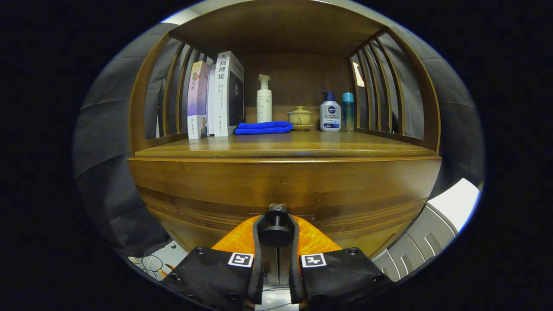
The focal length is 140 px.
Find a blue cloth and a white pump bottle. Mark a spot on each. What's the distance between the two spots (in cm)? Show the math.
Blue cloth: pixel (279, 126), depth ≈ 32.3 cm
White pump bottle: pixel (264, 93), depth ≈ 34.1 cm
Gap across the image ≈ 12.5 cm
Depth gap = 34.1 − 32.3 = 1.8 cm
Straight-line distance = √(gap across the image² + depth gap²) = √(12.5² + 1.8²) = 12.6 cm
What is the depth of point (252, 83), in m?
0.421
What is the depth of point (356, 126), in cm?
43.6
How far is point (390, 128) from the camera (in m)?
0.256
